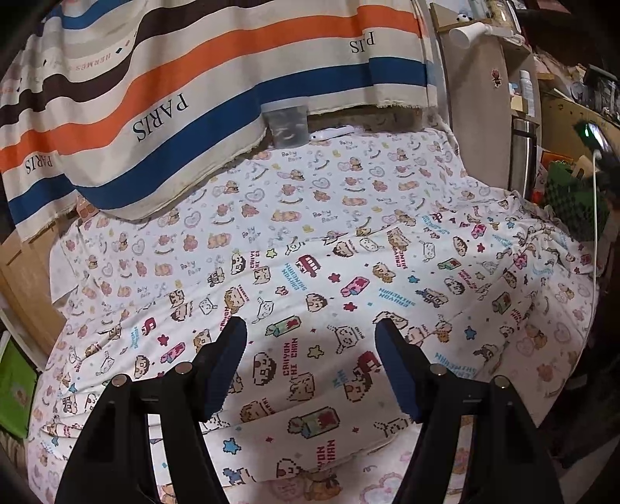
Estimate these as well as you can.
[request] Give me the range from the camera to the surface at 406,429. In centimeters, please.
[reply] around 13.2 cm
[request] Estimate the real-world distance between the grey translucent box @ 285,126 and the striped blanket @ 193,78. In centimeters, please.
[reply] around 21.6 cm
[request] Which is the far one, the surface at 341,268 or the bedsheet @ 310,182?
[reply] the bedsheet @ 310,182
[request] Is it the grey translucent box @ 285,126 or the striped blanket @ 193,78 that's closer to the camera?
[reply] the striped blanket
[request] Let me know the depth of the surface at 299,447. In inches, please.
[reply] around 5.2 in
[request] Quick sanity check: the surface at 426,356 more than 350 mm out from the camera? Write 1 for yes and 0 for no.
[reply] 0
